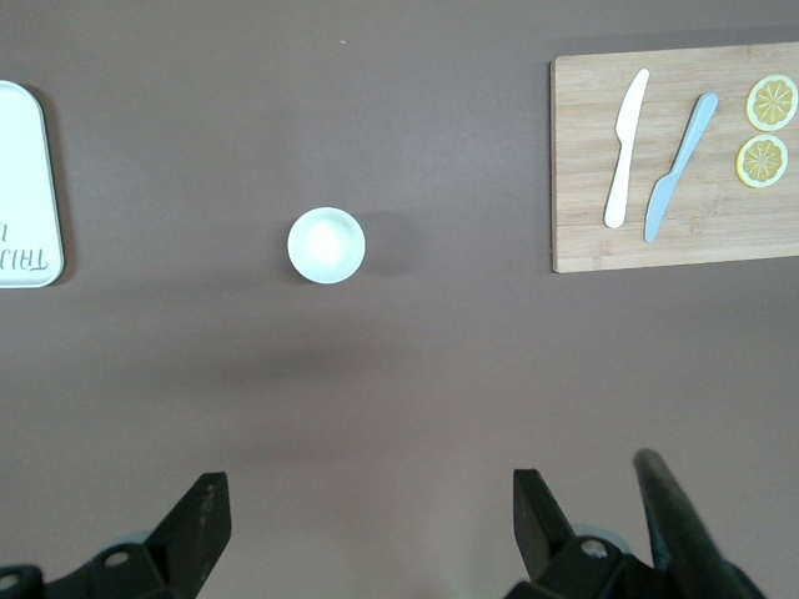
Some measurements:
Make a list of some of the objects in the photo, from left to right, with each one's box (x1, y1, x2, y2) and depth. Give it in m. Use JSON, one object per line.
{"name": "white tray", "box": [0, 81, 64, 288], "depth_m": 0.545}
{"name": "small white bowl", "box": [287, 207, 366, 285], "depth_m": 0.502}
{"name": "wooden cutting board", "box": [551, 42, 799, 272], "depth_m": 0.564}
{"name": "white knife", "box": [604, 69, 649, 228], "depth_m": 0.535}
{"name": "light blue knife", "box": [644, 92, 718, 243], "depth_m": 0.534}
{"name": "lemon slice", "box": [735, 135, 788, 188], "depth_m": 0.554}
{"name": "lemon slice", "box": [747, 75, 799, 131], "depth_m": 0.541}

